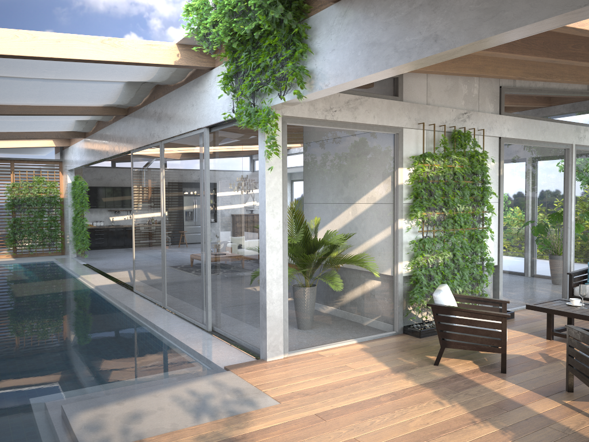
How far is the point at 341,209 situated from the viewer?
6055 millimetres

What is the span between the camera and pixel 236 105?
5.93 m

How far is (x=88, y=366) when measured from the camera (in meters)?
5.63

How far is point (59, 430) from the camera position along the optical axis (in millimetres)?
4068

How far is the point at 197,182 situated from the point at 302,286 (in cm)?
229

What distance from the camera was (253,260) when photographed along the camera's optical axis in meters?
5.90

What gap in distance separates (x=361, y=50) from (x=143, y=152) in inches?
238

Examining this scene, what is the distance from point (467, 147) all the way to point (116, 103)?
6130 mm

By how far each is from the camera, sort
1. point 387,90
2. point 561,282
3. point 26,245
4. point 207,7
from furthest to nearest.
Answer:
1. point 26,245
2. point 561,282
3. point 387,90
4. point 207,7

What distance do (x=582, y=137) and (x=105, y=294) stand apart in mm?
9153

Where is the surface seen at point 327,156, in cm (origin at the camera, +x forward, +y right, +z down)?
(592, 38, -74)

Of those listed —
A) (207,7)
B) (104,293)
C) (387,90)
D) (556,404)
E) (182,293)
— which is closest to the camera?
(556,404)

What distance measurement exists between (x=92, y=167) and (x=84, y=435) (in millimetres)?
16585

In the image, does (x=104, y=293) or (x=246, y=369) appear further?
(x=104, y=293)

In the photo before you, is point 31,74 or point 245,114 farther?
point 31,74

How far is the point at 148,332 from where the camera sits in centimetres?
709

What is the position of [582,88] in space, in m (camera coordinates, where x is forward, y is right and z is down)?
(8.79, 4.96, -2.29)

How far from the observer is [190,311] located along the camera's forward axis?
24.3 ft

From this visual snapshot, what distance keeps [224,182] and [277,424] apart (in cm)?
338

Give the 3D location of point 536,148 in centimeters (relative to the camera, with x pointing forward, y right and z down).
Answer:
(814, 386, -115)

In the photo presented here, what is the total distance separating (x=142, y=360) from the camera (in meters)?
5.84

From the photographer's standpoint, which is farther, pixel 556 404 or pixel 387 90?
pixel 387 90

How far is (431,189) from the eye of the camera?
260 inches
